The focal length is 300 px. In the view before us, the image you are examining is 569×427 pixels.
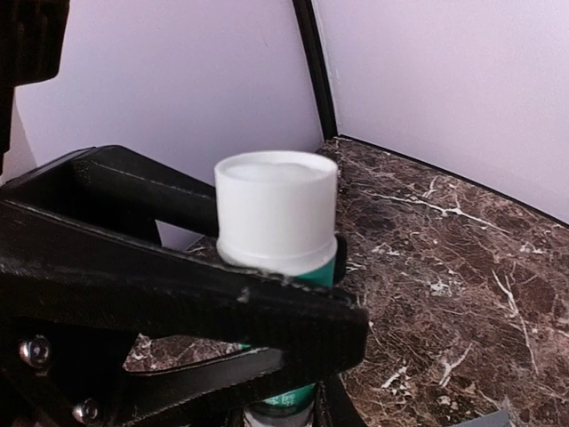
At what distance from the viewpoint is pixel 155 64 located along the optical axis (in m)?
0.435

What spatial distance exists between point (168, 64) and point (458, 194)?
0.562 metres

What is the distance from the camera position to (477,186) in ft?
1.622

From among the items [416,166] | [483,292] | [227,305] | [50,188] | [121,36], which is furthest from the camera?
[416,166]

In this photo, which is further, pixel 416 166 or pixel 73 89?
pixel 416 166

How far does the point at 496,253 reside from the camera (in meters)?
0.385

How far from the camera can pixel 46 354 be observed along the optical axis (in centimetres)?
4.3

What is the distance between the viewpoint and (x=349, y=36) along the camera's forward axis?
54.9 cm

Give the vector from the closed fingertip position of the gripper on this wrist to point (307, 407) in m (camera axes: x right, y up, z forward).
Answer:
(0.008, 0.000, -0.023)

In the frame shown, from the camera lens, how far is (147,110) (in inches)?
18.06

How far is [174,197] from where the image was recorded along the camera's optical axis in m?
0.076

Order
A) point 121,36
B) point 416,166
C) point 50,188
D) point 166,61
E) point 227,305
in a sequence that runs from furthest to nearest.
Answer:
1. point 416,166
2. point 166,61
3. point 121,36
4. point 50,188
5. point 227,305

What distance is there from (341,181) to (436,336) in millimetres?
354

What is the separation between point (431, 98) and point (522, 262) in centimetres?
33.7

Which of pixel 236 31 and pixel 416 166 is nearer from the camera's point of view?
pixel 236 31

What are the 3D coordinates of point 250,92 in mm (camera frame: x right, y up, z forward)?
(-52, 244, 581)

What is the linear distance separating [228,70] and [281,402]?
1.869 ft

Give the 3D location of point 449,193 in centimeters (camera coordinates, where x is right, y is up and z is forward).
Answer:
(31.8, 3.8, 49.8)

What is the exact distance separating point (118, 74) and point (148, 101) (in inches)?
2.84

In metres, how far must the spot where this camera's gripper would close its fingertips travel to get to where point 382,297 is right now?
0.345

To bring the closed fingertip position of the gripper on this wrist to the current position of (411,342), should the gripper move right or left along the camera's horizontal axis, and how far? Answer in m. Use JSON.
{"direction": "right", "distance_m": 0.171}

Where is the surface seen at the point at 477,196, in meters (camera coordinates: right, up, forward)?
(0.370, 0.033, 0.475)

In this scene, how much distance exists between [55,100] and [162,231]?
30.3cm

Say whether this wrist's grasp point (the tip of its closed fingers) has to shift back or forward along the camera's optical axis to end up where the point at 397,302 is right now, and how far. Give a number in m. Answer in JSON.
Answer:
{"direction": "forward", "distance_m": 0.291}

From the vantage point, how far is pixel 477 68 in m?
0.390

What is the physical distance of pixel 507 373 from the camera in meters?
0.264

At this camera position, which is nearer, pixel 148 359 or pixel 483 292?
pixel 483 292
